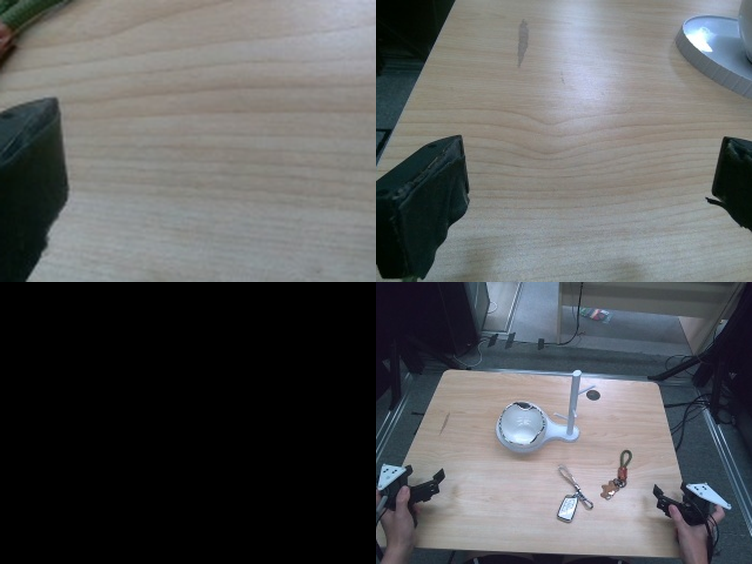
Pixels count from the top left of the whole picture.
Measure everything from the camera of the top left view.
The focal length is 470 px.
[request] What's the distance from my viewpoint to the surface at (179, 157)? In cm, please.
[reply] Somewhere near 14.1 cm.
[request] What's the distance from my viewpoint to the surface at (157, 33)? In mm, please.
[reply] 173 mm or so.
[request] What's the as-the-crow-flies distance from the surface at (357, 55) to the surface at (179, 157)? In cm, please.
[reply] It's about 6.8 cm.
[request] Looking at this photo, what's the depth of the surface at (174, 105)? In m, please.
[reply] Roughly 0.152 m from the viewpoint.
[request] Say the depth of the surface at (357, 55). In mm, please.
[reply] About 151 mm from the camera.
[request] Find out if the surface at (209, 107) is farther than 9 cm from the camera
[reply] yes
